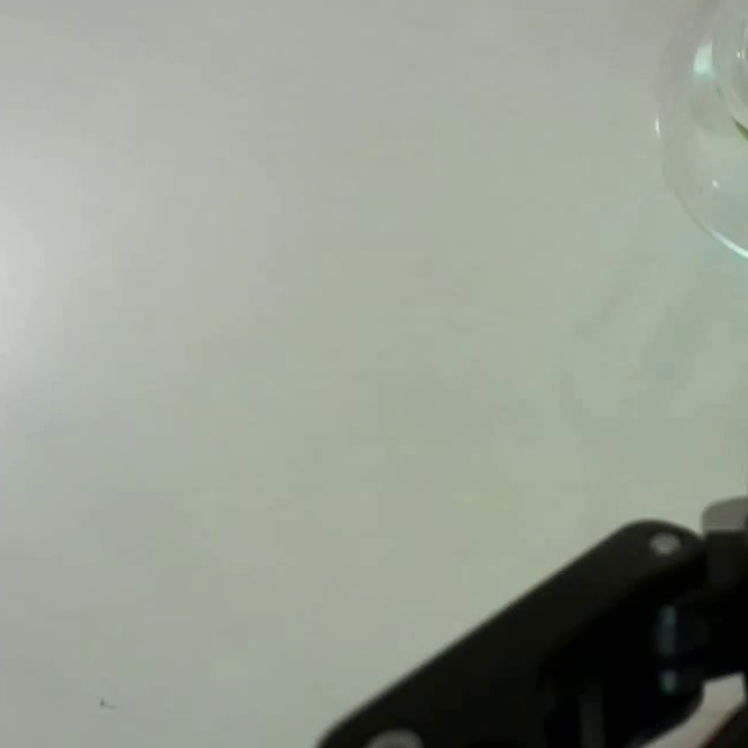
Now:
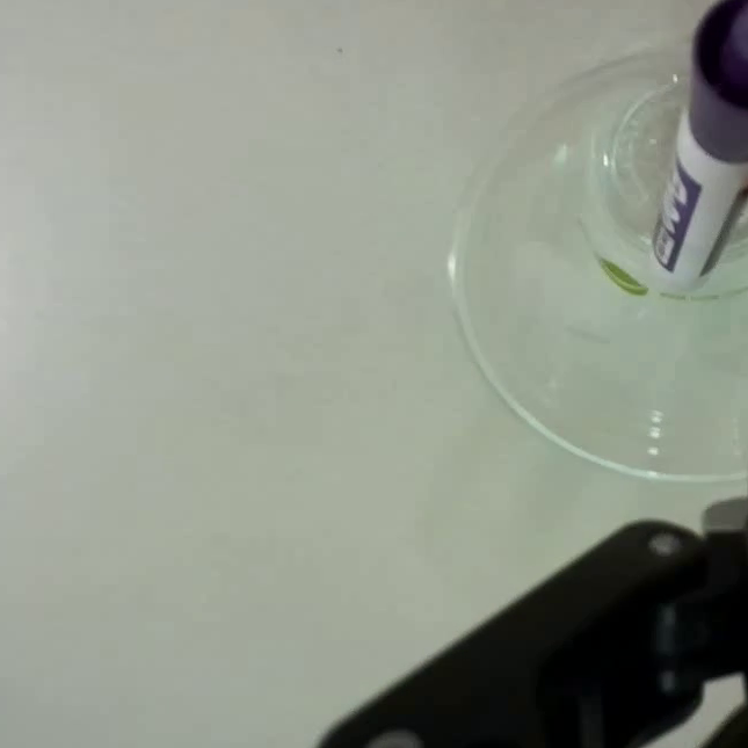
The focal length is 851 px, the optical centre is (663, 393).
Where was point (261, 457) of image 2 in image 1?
[438, 317]
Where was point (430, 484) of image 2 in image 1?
[574, 339]
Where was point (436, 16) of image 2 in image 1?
out of view
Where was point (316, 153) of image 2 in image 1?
[511, 45]
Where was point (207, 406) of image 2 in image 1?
[399, 270]
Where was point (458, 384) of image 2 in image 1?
[605, 245]
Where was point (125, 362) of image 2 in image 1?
[339, 232]
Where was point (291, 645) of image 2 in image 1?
[443, 497]
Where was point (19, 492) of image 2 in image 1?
[236, 354]
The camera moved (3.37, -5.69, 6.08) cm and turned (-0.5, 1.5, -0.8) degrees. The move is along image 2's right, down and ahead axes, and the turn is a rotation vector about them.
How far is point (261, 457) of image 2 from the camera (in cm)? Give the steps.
In image 1: (438, 317)
Lens distortion: small
With the camera's turn undone = (438, 317) rotated by (0.5, -1.5, 0.8) degrees = (415, 306)
Disparity in x = 415 − 261 = 154 px
Pixels from centre = 415 − 663 = -248 px
Depth = (focal length × move right − pixels from centre × move ahead) / disparity = (851 × 3.37 − (-248) × 6.08) / 154 = (2867.87 − (-1507.84)) / 154 = 4375.71 / 154 = 28.4 cm
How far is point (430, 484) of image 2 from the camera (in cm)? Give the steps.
In image 1: (574, 339)
Lens distortion: small
With the camera's turn undone = (574, 339) rotated by (0.5, -1.5, 0.8) degrees = (552, 330)
Disparity in y = 330 − 484 = -154 px
Pixels from centre = 330 − 393 = -63 px
Depth = (focal length × move down − pixels from centre × move ahead) / disparity = (851 × (-5.69) − (-63) × 6.08) / (-154) = (-4842.19 − (-383.04)) / (-154) = -4459.15 / (-154) = 29.0 cm
